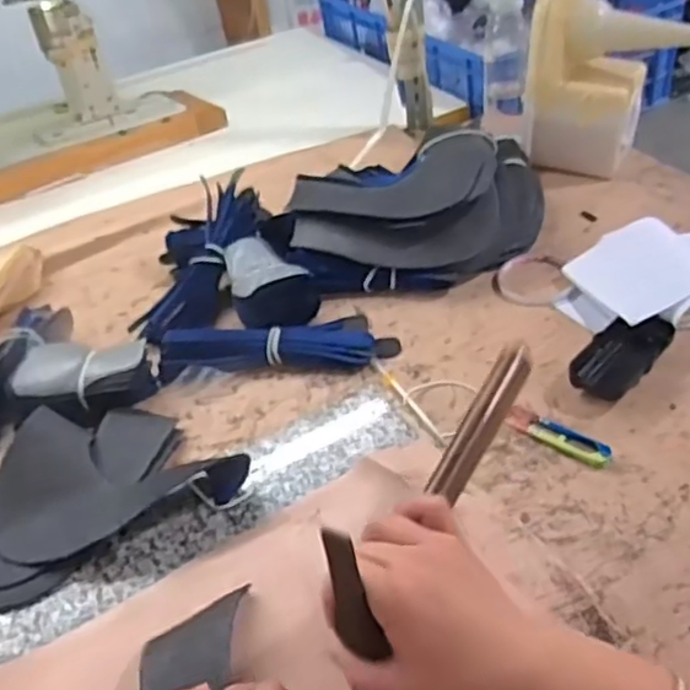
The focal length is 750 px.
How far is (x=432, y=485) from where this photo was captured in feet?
1.479

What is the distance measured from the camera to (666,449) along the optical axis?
58.9 centimetres

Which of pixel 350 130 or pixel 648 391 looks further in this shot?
pixel 350 130

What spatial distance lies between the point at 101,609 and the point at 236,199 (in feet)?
1.472

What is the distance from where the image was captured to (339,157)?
3.210 ft

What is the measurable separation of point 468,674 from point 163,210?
0.673 metres

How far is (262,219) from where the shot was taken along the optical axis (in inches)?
32.54

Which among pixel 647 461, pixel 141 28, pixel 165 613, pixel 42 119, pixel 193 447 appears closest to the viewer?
pixel 165 613

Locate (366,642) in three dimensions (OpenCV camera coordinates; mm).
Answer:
(12, 154, 399)

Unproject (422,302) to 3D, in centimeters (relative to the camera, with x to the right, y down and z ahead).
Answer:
(8.1, -4.4, 76.5)

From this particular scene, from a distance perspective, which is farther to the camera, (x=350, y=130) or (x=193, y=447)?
(x=350, y=130)

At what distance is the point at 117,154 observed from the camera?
1.050m

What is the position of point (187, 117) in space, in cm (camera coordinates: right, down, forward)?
(-23.2, -33.7, 109.7)

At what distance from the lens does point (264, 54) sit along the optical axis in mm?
1301

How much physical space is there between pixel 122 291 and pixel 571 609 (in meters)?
0.573

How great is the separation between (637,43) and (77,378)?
27.18 inches

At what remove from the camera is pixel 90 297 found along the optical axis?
829 millimetres

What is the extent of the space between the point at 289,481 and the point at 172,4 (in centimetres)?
219.6

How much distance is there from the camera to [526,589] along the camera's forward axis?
0.488m

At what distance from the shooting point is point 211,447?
648 millimetres

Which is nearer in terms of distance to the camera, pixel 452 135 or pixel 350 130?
pixel 452 135

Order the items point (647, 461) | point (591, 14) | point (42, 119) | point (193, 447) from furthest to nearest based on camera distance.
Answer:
1. point (42, 119)
2. point (591, 14)
3. point (193, 447)
4. point (647, 461)

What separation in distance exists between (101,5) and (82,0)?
0.058 m
